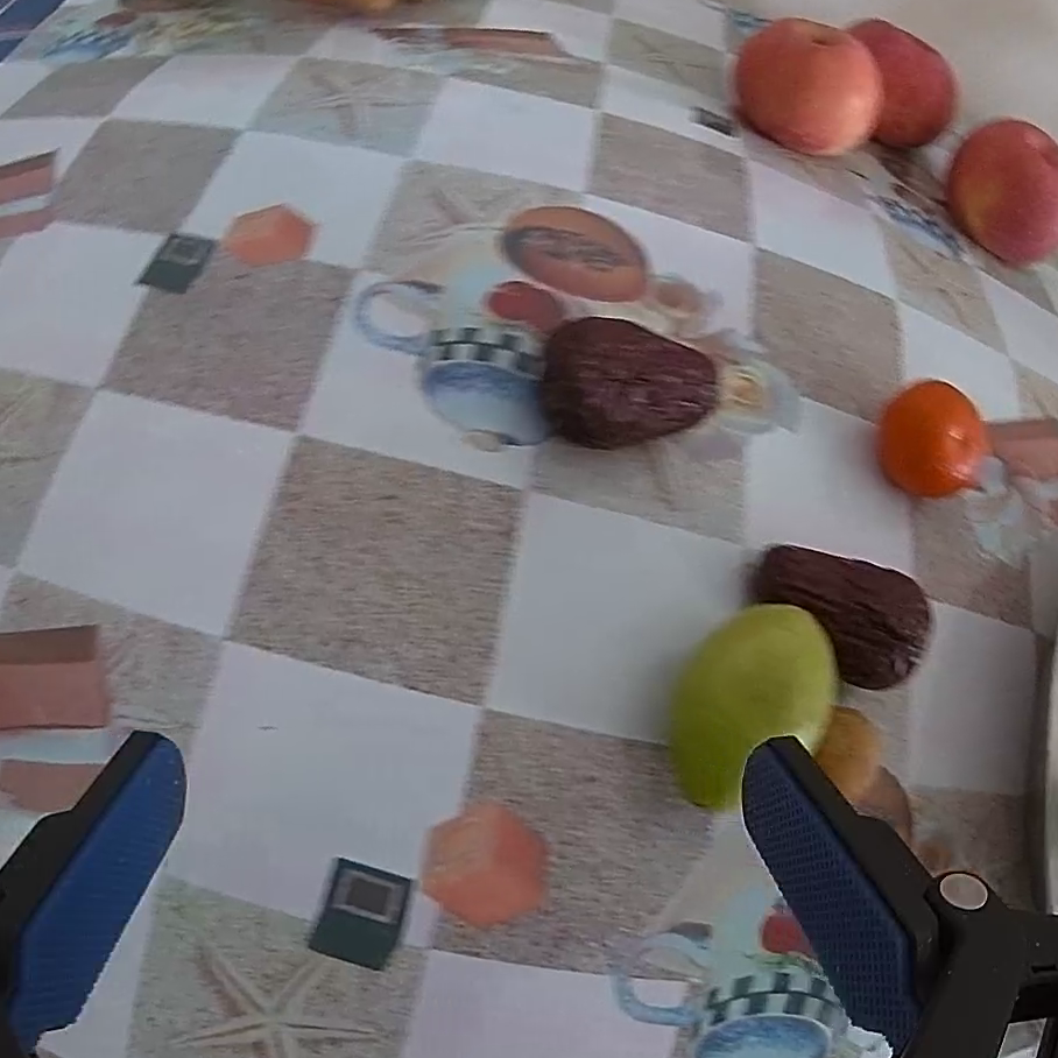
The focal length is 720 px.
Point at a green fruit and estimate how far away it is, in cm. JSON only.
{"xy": [761, 677], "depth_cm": 14.9}
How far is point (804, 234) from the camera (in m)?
0.25
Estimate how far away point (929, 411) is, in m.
0.19
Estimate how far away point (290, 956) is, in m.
0.14
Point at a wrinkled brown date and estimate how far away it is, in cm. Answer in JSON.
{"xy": [619, 382], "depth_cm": 18.1}
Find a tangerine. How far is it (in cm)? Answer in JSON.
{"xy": [929, 435], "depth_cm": 18.8}
